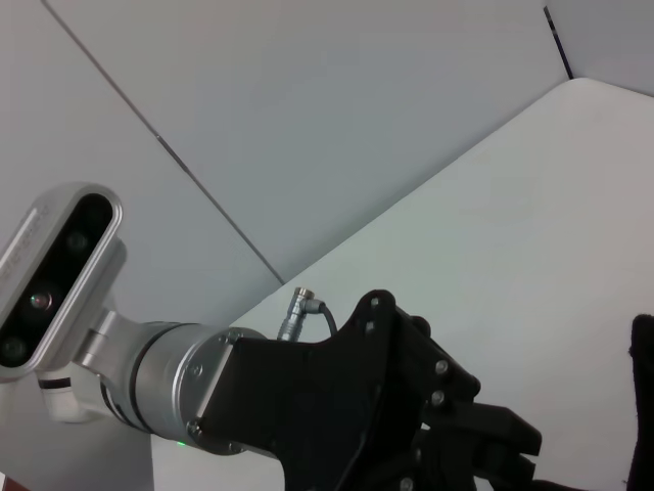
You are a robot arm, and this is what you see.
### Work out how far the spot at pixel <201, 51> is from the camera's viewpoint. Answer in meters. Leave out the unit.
0.556

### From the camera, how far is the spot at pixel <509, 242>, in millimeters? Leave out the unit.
549

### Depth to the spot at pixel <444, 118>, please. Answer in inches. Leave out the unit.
26.5

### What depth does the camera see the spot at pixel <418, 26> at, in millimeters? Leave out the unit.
615

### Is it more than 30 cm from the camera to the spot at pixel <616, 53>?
yes

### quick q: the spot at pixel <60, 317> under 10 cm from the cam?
no

